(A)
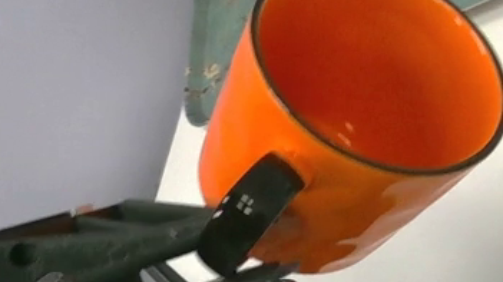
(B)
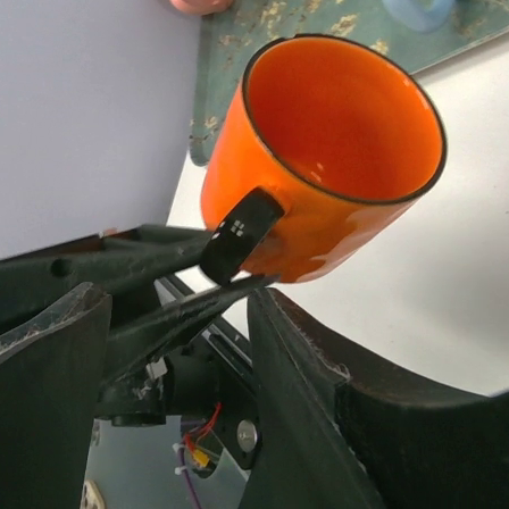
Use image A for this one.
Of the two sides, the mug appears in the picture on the right.
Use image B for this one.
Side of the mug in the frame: right.
